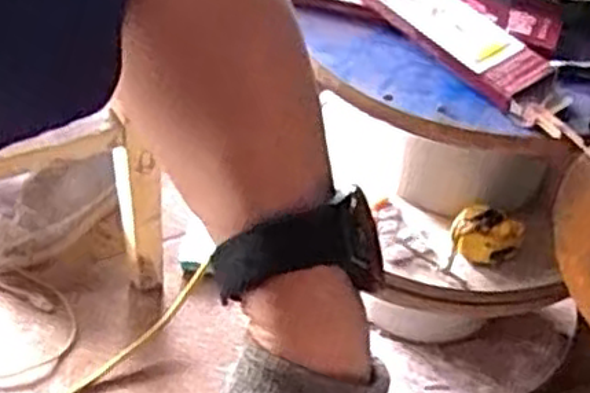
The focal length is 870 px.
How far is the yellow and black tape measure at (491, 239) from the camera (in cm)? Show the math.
Edge pixels: (449, 234), (524, 234)
Physical span ≈ 7.8 cm
Span in the image = 524 - 449 = 75 px
Distance from the camera = focal length · physical span / span in the image = 870 · 7.8 / 75 = 90.5 cm
